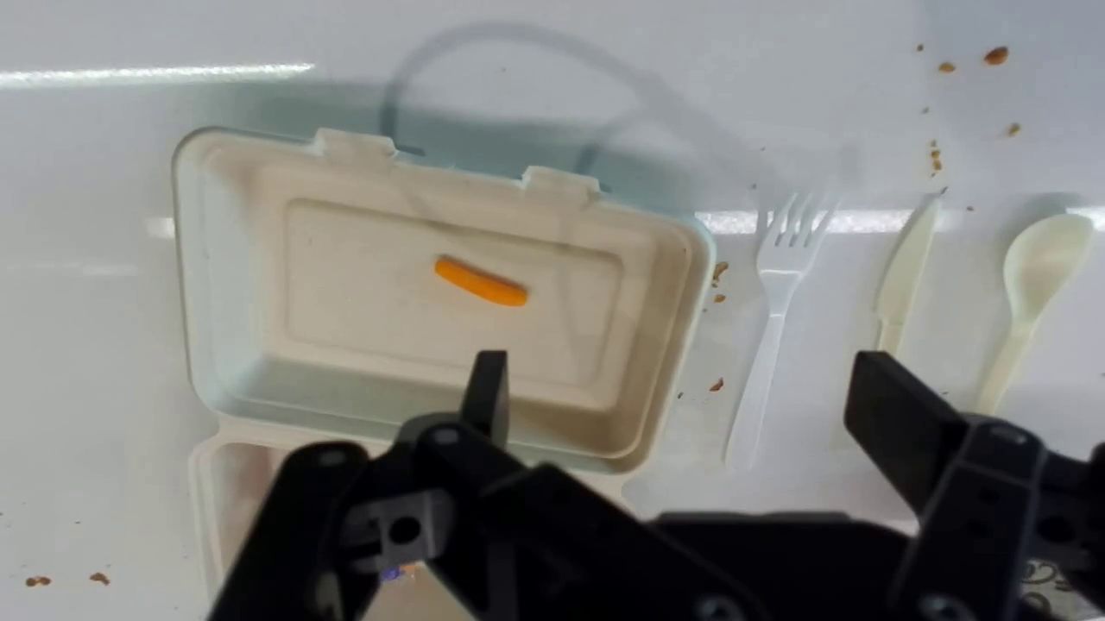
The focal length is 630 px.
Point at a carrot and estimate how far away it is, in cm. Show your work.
Location: (501, 291)
Edges: (435, 265), (526, 302)
Span in the image = √((526 − 435)² + (302 − 265)²) = 98 px
Real span ≈ 4.7 cm
Distance from the camera = focal length × real span / span in the image = 630 × 4.7 / 98 = 30.2 cm
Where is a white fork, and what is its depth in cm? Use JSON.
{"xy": [788, 247], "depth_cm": 29.9}
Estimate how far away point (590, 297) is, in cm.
31.3
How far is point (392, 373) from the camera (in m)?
0.337
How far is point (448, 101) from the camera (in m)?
0.270
